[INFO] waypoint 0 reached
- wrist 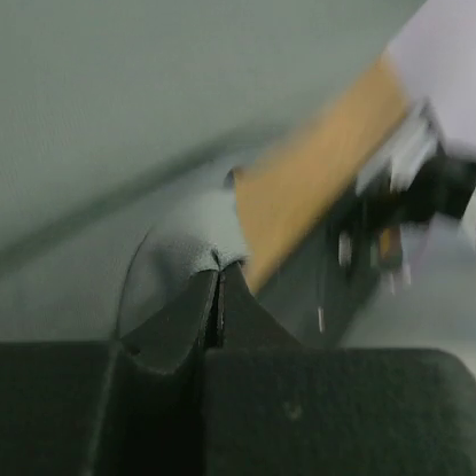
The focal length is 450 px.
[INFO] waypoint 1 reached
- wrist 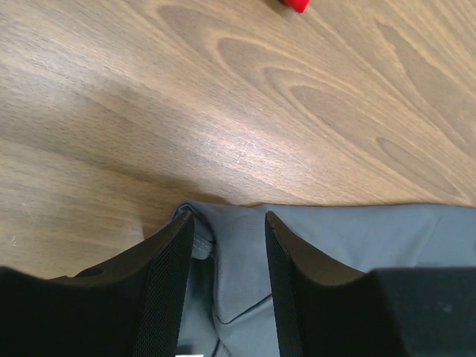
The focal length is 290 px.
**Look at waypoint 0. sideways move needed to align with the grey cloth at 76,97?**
7.1 cm to the left, roughly.

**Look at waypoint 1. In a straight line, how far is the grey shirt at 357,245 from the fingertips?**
approx 14.7 cm

